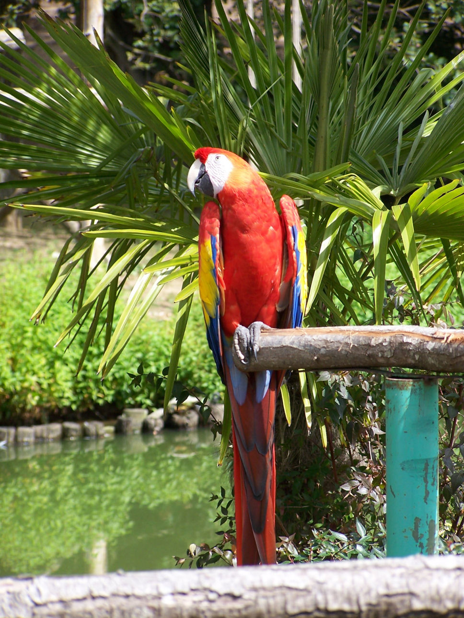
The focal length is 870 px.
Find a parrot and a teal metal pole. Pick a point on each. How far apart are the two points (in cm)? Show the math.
Parrot: pixel (249, 307), depth ≈ 186.8 cm
Teal metal pole: pixel (411, 465), depth ≈ 147.1 cm
Difference across the image ≈ 37.7 cm
Depth difference = 186.8 − 147.1 = 39.7 cm
Total distance = √(difference across the image² + depth difference²) = √(37.7² + 39.7²) = 54.7 cm
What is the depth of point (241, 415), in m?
1.74
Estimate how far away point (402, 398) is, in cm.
147.4
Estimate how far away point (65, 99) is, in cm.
224.7
